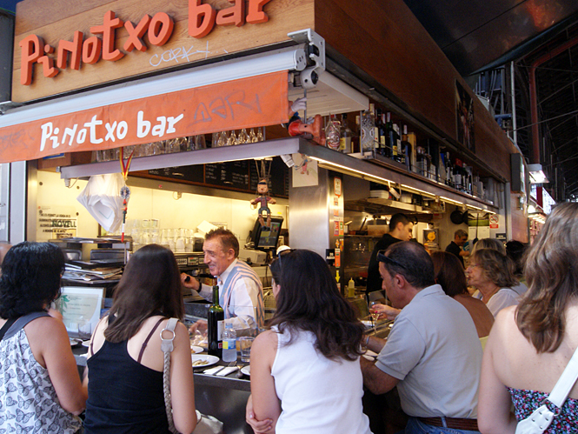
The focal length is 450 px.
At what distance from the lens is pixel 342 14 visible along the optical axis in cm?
269

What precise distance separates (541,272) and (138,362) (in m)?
1.45

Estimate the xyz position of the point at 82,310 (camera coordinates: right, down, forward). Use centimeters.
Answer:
(-157, 70, 337)

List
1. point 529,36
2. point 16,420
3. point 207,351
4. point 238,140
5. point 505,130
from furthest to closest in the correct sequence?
point 505,130
point 529,36
point 238,140
point 207,351
point 16,420

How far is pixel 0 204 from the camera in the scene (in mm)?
4192

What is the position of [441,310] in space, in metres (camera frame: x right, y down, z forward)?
(0.73, 0.45, 2.21)

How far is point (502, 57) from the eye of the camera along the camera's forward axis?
23.0 ft

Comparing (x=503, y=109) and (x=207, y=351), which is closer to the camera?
(x=207, y=351)

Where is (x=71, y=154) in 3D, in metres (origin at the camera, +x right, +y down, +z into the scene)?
(-1.98, -0.57, 4.05)

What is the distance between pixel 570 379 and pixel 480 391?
0.35 meters

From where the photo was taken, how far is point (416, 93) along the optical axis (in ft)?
13.1

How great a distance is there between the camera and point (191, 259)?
16.7ft

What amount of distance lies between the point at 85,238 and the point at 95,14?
1969 mm

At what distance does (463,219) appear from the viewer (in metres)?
10.0

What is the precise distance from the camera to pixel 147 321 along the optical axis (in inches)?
71.9

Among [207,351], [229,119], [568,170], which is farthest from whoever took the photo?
[568,170]

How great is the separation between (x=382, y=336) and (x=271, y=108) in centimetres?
207

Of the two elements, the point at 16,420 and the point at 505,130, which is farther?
the point at 505,130

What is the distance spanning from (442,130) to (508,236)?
19.3 ft

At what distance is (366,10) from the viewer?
3.02 m

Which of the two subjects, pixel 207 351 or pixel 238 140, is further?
pixel 238 140

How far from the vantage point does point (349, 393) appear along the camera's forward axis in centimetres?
178

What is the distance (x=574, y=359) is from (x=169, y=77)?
2.49 m
